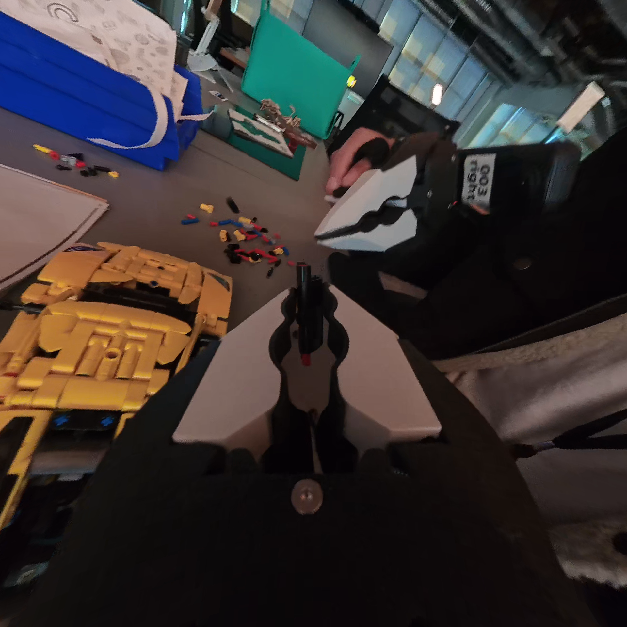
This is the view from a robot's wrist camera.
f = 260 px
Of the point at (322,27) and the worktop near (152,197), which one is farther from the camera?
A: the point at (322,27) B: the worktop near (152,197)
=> A: the point at (322,27)
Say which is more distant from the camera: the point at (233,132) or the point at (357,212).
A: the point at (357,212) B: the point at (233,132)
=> B: the point at (233,132)
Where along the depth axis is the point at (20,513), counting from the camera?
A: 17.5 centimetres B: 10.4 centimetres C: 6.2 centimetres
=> B: 10.4 centimetres
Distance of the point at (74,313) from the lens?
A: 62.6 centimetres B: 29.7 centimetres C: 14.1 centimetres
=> C: 14.1 centimetres
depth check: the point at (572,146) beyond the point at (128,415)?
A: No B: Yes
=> B: Yes
